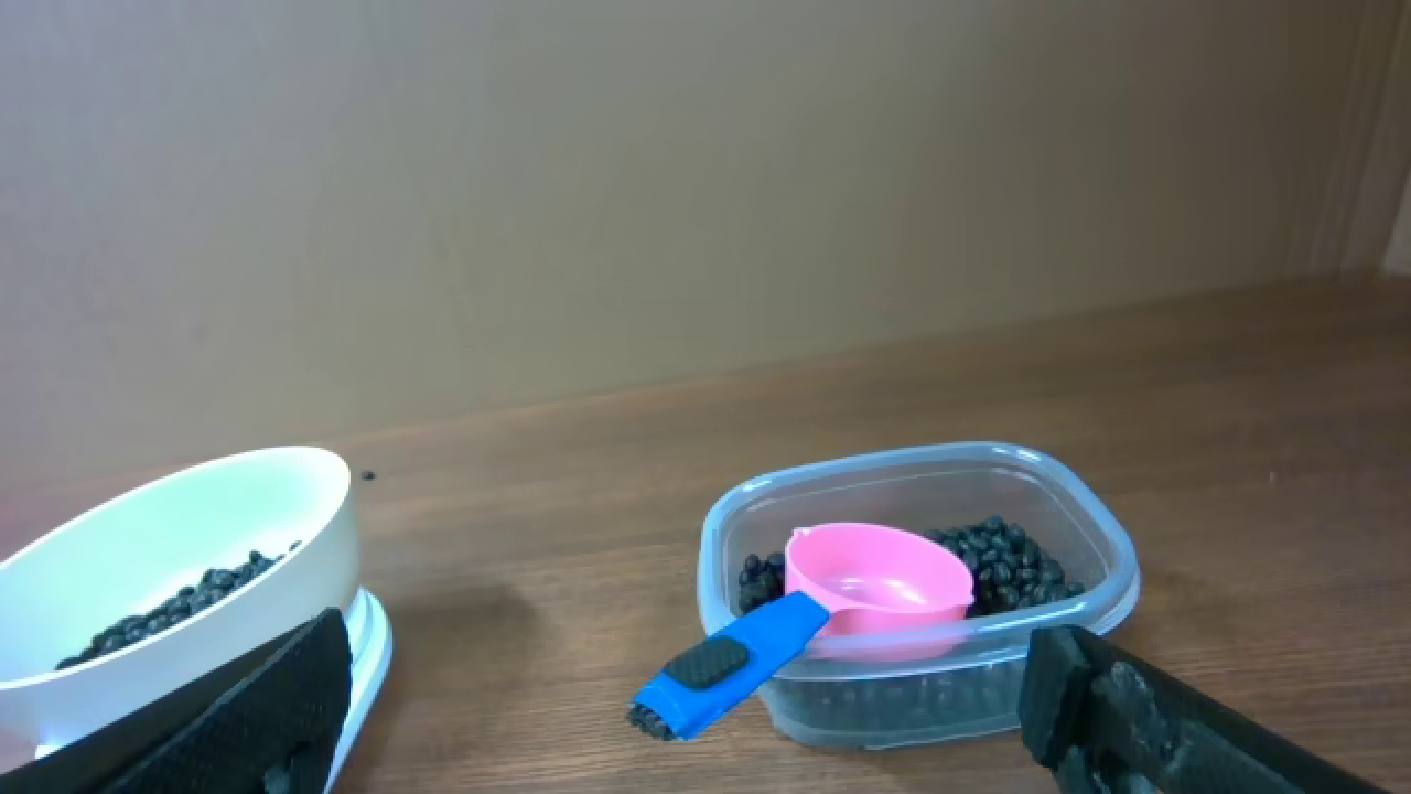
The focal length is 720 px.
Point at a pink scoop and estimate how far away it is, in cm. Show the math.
Pixel: (885, 576)
Opposite edges: (785, 578), (971, 578)
Size in pixels = 971 - 785 = 186 px
True size ≈ 7.4 cm
Depth = focal length × true size / size in pixels = 720 × 7.4 / 186 = 28.6 cm
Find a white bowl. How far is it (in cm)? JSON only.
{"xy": [95, 574], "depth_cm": 36.2}
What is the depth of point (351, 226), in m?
0.573
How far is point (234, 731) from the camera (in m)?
0.070
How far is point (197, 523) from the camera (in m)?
0.393
